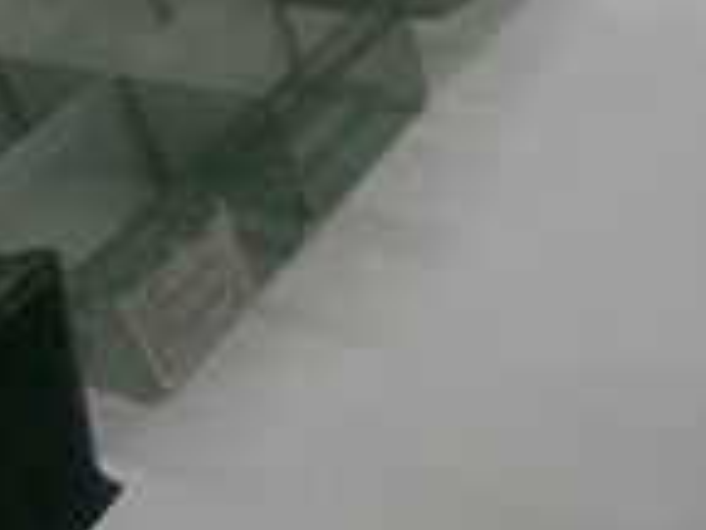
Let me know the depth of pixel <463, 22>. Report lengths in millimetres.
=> About 350 millimetres.
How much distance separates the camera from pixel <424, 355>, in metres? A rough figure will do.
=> About 0.24 metres.
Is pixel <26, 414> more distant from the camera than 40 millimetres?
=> Yes.
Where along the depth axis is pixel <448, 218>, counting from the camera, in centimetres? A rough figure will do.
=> About 27 centimetres.
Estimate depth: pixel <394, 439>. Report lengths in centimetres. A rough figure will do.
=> About 22 centimetres.
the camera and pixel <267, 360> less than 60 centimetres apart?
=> Yes.
